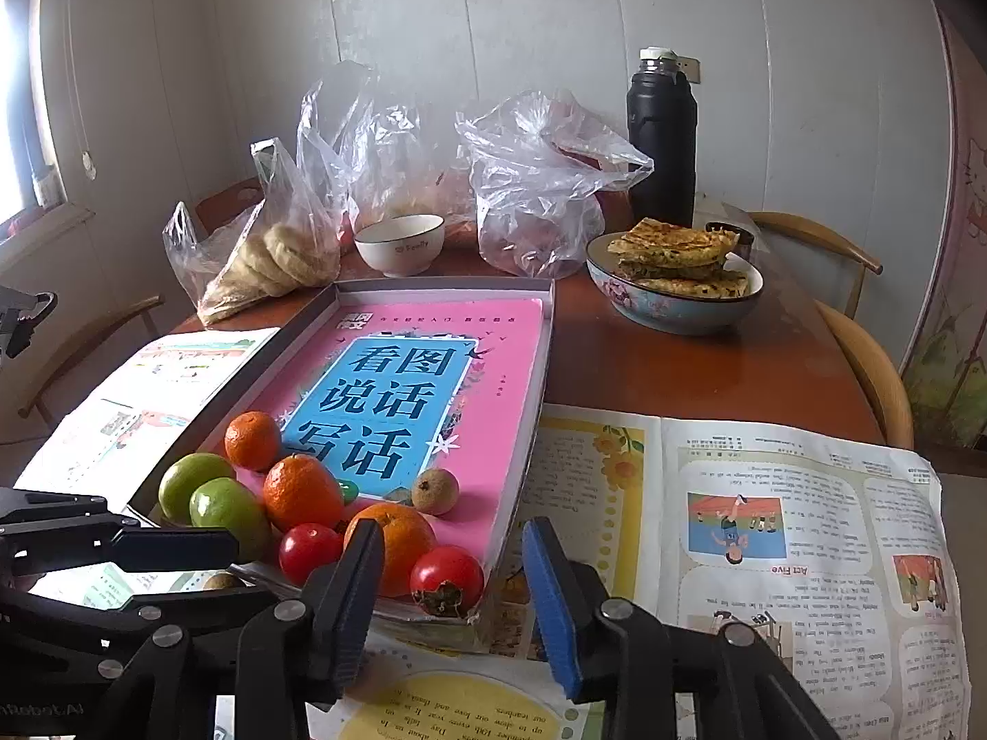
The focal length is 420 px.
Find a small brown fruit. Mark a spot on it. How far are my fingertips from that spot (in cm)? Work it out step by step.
Where the fingertips would meet: at (460, 536), depth ≈ 12.9 cm
Small brown fruit: at (436, 486), depth ≈ 20.3 cm
Ahead = object depth − fingertip depth = 20.3 − 12.9 = 7.4 cm
Right of the fingertips ≈ -1.1 cm
Down from the fingertips ≈ -0.4 cm
Total distance = √(ahead² + right² + down²) = √(7.4² + (-1.1)² + (-0.4)²) = 7.5 cm
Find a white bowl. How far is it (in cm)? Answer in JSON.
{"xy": [398, 247], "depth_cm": 44.9}
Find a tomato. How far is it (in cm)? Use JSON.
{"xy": [448, 579], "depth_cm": 14.2}
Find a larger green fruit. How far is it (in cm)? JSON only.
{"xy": [191, 471], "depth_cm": 20.4}
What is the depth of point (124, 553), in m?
0.12
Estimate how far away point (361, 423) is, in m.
0.28
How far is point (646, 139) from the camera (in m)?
0.43
